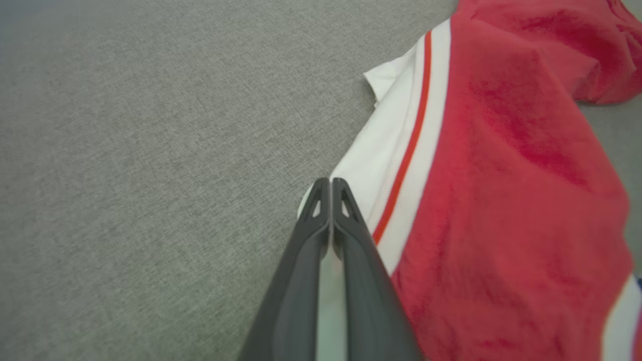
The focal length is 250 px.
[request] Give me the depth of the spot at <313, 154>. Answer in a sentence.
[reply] The camera is separated from the spot at <313, 154> by 129 mm.
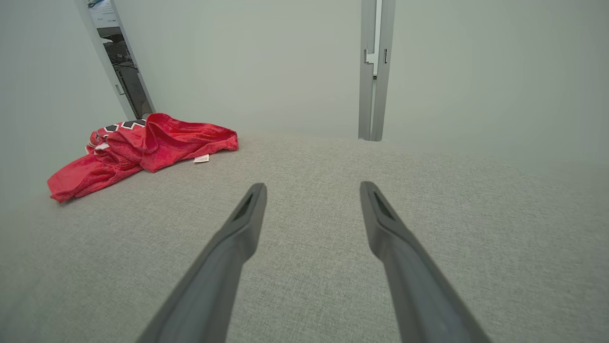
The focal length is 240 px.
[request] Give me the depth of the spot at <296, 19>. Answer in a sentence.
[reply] The camera is separated from the spot at <296, 19> by 663 mm.
